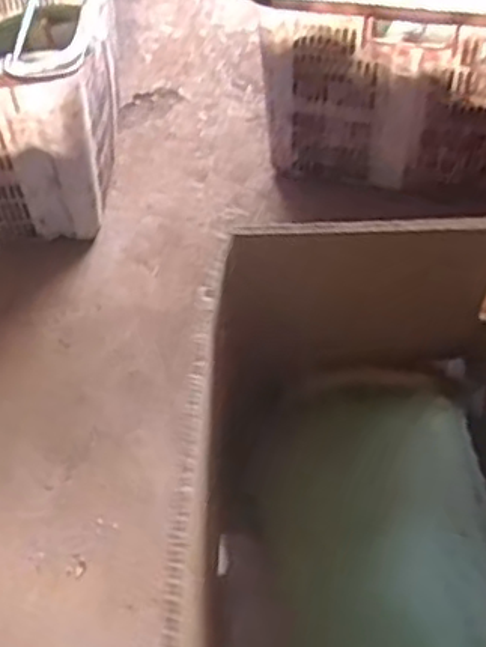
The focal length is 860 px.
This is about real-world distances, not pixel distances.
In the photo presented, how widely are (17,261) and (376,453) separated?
102.0 centimetres

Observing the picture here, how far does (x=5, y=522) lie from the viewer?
1080 mm

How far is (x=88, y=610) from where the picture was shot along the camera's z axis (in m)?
0.990

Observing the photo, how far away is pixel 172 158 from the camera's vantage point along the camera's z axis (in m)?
1.513

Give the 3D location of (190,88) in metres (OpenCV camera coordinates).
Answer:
(-0.104, -0.458, 1.651)

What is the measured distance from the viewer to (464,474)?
431mm

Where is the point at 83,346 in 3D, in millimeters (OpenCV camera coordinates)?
(-235, 34, 1242)

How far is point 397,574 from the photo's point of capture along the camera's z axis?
395 mm

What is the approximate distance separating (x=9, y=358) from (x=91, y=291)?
15.9 cm

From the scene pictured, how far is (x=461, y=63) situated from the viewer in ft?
3.961

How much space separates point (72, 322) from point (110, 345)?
78 mm

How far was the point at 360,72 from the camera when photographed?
126.4 cm

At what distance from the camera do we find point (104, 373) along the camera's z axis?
1.205 metres

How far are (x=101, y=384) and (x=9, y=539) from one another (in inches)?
9.71

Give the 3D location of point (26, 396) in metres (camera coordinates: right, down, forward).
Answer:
(-0.314, 0.106, 1.216)

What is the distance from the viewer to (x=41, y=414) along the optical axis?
1.188 meters

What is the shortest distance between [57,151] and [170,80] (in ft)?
1.826
